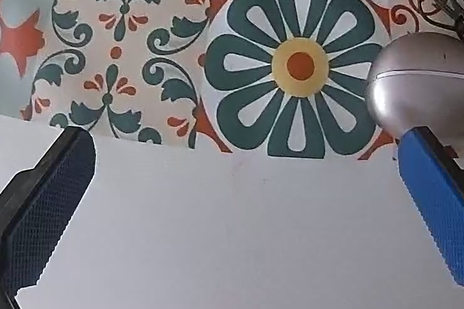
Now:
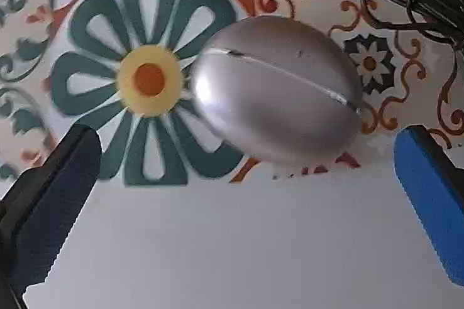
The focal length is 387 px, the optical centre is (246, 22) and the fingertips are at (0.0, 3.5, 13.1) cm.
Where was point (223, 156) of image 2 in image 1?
[356, 136]
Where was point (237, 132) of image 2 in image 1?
[392, 119]
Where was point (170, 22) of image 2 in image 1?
[320, 21]
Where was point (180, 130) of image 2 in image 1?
[323, 111]
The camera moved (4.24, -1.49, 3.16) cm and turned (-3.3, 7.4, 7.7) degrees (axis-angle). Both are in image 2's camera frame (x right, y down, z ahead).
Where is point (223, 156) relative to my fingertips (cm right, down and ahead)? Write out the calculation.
Same point in image 1: (356, 136)
Lens distortion: too large to triangulate
Depth ≈ 14.2 cm
Right of the camera ≈ -0.9 cm
Down from the camera ≈ 5.1 cm
From the fingertips = (right, down, depth) - fingertips = (-0.9, 5.1, 14.2) - (0.0, 3.5, 13.1) = (-0.9, 1.6, 1.1) cm
If I closed now, would that point be between the fingertips? no
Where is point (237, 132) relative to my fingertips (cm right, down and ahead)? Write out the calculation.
Same point in image 1: (392, 119)
Lens distortion: too large to triangulate
Depth ≈ 12.4 cm
Right of the camera = (x - centre x) * depth / focal length = (237 - 246) * 12.4 / 387 = -0.3 cm
Down from the camera = (y - centre y) * depth / focal length = (132 - 22) * 12.4 / 387 = 3.5 cm
From the fingertips = (right, down, depth) - fingertips = (-0.3, 3.5, 12.4) - (0.0, 3.5, 13.1) = (-0.3, 0.0, -0.7) cm
If I closed now, would that point be between the fingertips? yes
